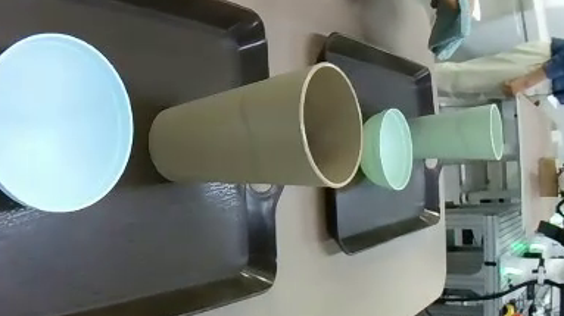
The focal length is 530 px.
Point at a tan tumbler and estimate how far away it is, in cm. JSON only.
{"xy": [286, 130], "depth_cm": 33.9}
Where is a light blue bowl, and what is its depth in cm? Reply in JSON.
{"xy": [53, 122], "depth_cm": 34.5}
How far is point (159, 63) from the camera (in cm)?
45.5
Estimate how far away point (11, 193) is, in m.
0.293
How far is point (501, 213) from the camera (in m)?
2.224
